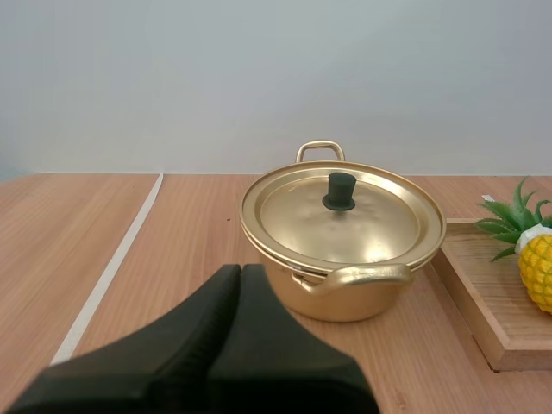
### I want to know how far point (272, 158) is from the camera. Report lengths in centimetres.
~49.0cm.

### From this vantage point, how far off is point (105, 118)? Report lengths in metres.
~0.450m.

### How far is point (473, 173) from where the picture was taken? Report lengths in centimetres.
~51.3cm.

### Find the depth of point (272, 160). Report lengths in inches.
~19.4in.

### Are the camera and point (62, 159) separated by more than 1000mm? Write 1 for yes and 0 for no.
0

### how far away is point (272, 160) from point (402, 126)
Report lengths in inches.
~7.5in.

